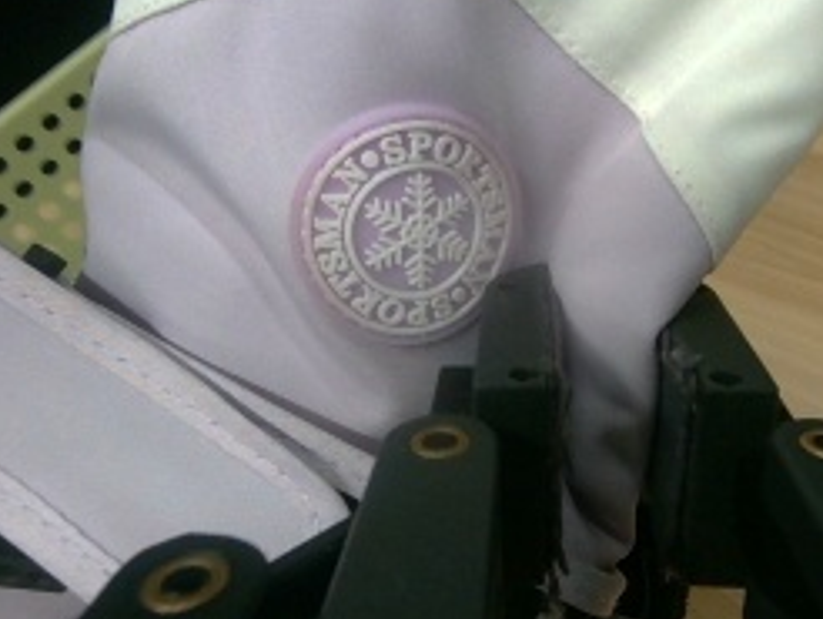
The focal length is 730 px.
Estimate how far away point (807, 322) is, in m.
0.285
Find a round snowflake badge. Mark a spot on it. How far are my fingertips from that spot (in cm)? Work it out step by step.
Where the fingertips would meet: at (578, 339), depth ≈ 11.2 cm
Round snowflake badge: at (409, 225), depth ≈ 8.6 cm
Ahead = object depth - fingertip depth = 8.6 - 11.2 = -2.6 cm
Right of the fingertips ≈ -2.2 cm
Down from the fingertips ≈ -1.5 cm
Total distance = √(ahead² + right² + down²) = √((-2.6)² + (-2.2)² + (-1.5)²) = 3.7 cm
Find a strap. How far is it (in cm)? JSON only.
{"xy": [28, 399], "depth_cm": 7.9}
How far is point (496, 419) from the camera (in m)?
0.073
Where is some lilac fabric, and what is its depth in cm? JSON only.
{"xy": [610, 399], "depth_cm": 9.1}
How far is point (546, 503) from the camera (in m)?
0.075
